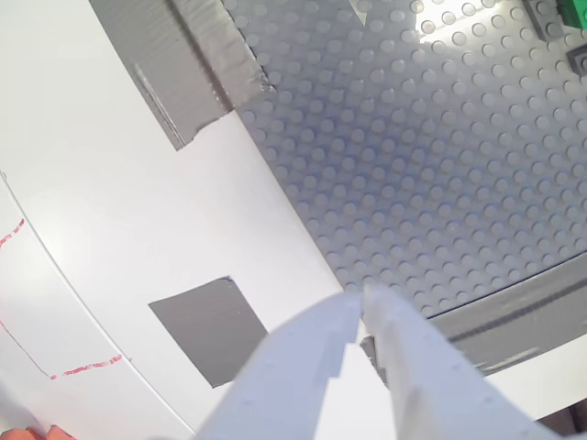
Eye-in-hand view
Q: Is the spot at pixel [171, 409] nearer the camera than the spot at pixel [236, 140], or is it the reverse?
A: The spot at pixel [236, 140]
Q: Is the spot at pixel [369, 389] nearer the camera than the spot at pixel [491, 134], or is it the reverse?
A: The spot at pixel [491, 134]
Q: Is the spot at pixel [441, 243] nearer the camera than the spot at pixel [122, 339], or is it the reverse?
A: The spot at pixel [441, 243]
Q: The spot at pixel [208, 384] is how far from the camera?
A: Around 24.7 centimeters
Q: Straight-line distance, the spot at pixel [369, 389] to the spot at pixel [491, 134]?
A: Around 13.7 centimeters
